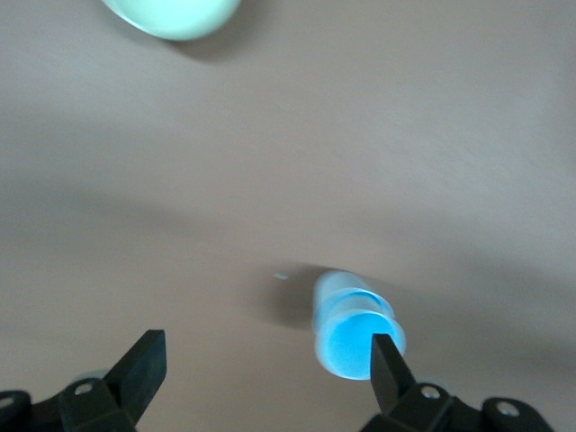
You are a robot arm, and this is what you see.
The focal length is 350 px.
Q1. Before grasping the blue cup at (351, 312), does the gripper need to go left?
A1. Nope.

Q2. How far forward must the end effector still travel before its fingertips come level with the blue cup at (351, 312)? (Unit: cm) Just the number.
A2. 15.7

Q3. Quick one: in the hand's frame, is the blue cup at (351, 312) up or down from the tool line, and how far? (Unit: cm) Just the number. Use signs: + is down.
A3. 3.8

